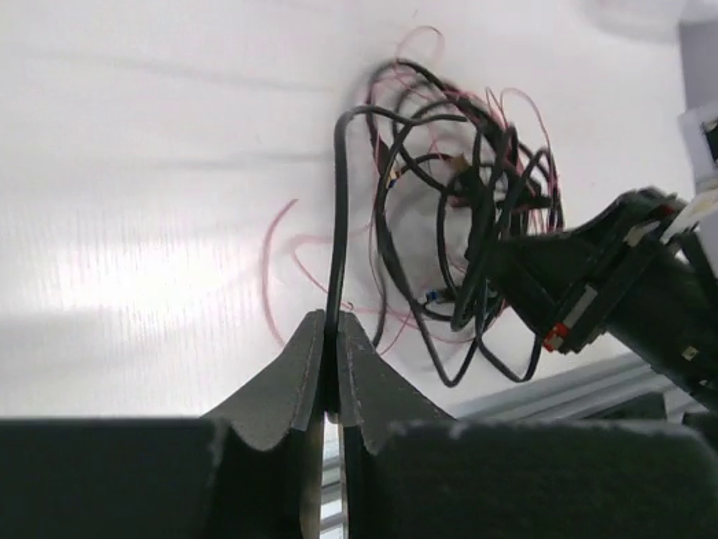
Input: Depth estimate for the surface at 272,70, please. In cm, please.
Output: Looks like 36.9 cm.
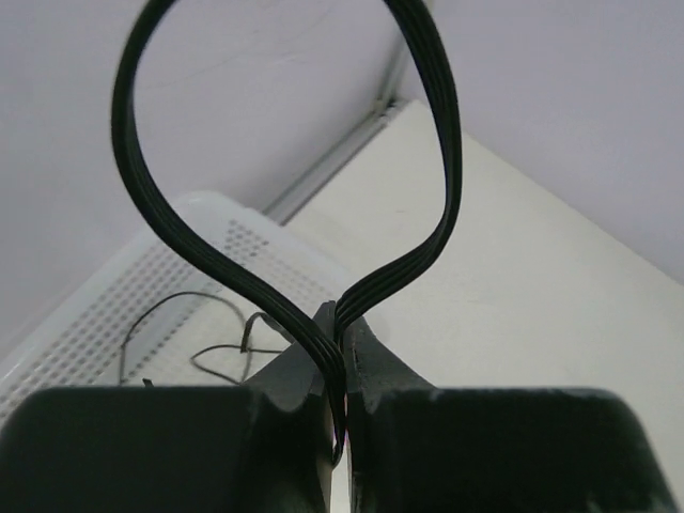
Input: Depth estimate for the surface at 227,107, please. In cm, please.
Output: Looks like 39.9 cm.
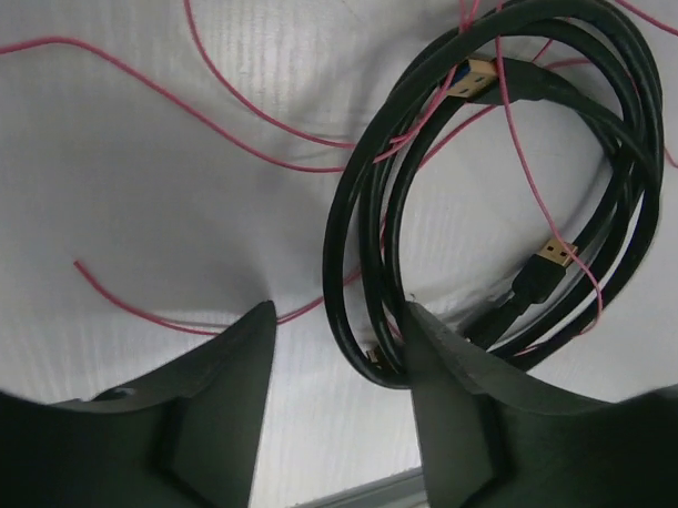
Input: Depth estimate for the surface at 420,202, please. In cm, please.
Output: Looks like 15.8 cm.
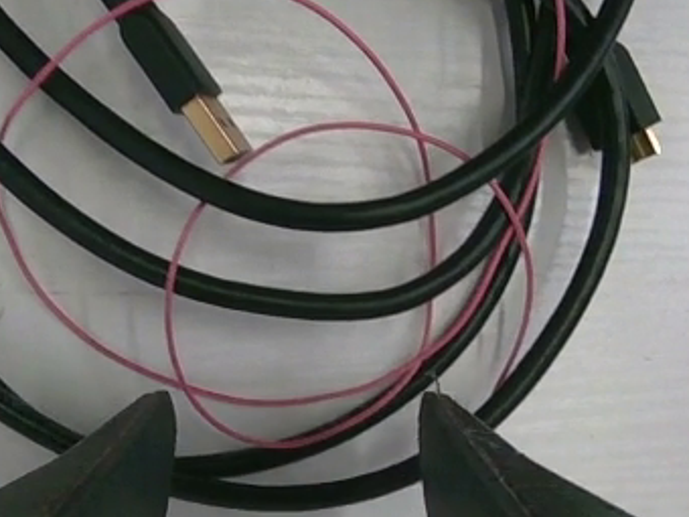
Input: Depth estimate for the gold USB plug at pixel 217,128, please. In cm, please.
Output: Looks like 14.3 cm.
